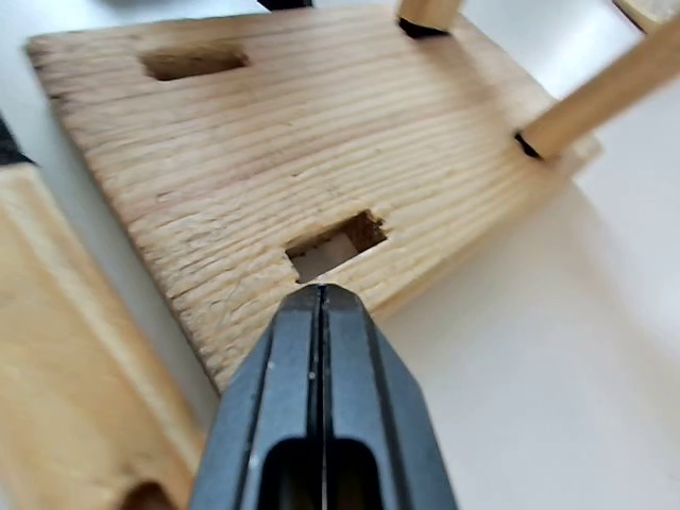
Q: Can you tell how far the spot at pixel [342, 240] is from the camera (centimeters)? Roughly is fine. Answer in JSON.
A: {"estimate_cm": 12}
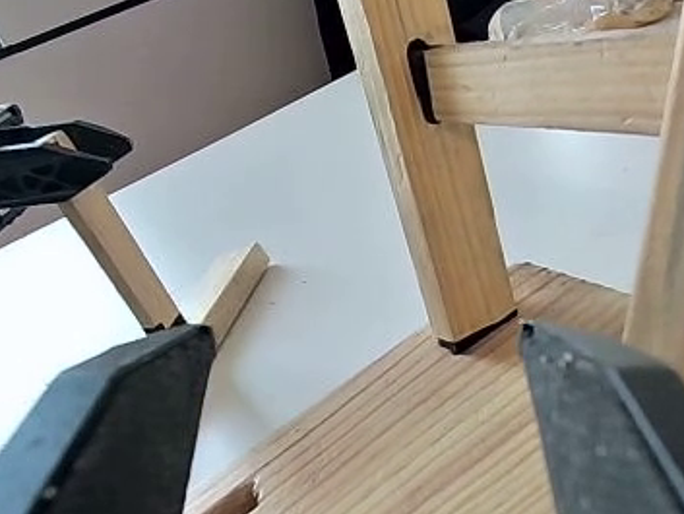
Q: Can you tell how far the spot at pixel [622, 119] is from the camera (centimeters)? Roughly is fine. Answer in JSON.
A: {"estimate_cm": 15}
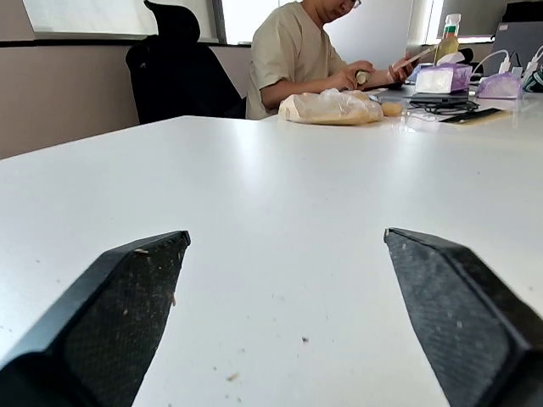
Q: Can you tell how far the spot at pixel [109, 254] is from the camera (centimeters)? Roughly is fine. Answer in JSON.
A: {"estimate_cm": 7}
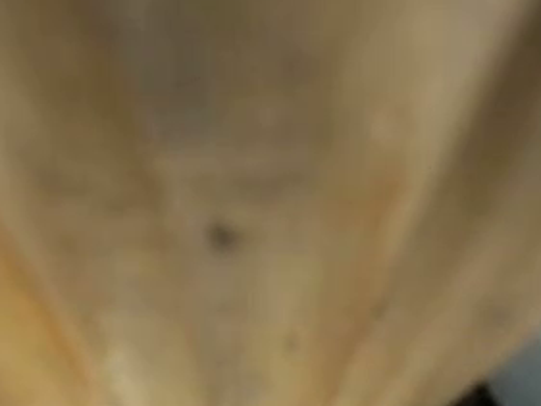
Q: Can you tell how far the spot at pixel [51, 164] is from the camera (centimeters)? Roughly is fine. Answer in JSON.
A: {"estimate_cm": 4}
